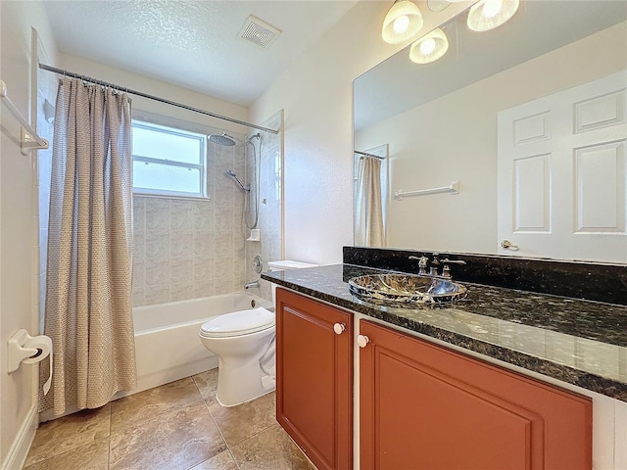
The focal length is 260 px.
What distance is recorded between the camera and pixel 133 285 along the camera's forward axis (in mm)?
2273

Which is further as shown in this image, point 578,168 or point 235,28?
point 235,28

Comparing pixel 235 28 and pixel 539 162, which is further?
pixel 235 28

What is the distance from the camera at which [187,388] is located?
1812 millimetres

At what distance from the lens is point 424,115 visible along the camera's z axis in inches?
51.7

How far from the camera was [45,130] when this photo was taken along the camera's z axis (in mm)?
1599

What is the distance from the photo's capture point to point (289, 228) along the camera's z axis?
2209 mm

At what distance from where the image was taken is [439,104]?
1.26m

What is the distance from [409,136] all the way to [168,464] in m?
1.97

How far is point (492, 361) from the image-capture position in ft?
1.80

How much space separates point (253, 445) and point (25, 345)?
44.8 inches

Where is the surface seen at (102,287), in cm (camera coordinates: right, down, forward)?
(-125, 31, 154)

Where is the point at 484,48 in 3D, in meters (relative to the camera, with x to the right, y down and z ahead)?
(0.72, -0.79, 1.10)

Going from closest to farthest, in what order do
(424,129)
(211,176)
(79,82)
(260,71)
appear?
(424,129) < (79,82) < (260,71) < (211,176)

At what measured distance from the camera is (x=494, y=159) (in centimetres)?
106

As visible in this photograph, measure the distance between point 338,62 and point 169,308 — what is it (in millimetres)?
2444

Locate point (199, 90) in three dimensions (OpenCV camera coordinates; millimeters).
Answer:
(-1099, -1391, 2514)

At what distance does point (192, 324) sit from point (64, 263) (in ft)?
2.81

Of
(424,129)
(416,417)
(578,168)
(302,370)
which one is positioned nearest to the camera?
(416,417)

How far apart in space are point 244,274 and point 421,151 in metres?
2.20

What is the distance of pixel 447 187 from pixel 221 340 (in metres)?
1.48

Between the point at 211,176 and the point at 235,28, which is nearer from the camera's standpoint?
the point at 235,28

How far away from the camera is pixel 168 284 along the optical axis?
7.98ft
